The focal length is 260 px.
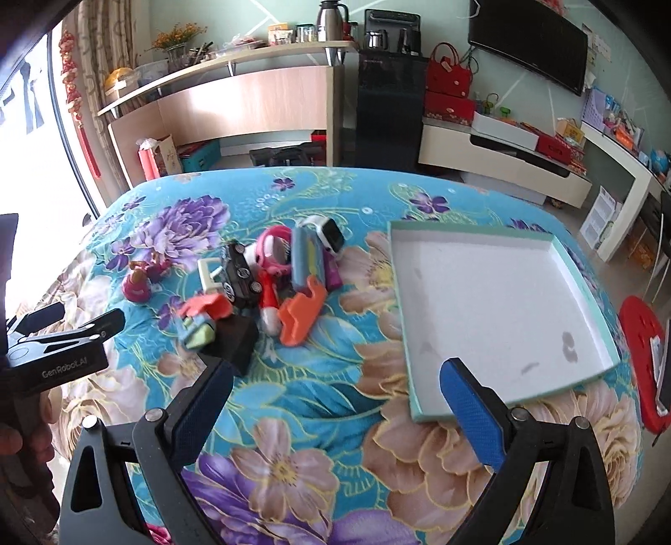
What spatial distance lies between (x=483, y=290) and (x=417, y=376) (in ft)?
0.464

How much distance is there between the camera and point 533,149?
3.509 feet

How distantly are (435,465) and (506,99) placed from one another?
6.278 feet

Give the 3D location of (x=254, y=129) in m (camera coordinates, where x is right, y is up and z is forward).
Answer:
(-0.490, 0.882, 1.345)

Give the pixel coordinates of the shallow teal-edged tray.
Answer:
(583, 288)

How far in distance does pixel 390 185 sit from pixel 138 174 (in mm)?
1548

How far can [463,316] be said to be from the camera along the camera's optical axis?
24.8 centimetres

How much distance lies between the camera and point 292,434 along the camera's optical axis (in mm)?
173

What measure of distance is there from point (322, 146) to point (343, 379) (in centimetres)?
138.4

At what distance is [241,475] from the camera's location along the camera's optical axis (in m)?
0.145

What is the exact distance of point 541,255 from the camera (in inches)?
12.34

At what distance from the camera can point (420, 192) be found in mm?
410

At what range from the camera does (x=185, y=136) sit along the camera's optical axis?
136.0cm

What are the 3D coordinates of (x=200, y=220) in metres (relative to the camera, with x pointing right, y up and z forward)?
(-0.221, 0.088, 0.376)

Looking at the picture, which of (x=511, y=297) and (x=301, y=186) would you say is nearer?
(x=511, y=297)

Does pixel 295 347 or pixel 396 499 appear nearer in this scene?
pixel 396 499

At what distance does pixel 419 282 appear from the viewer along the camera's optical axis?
0.925 feet

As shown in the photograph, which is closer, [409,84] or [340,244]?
[340,244]
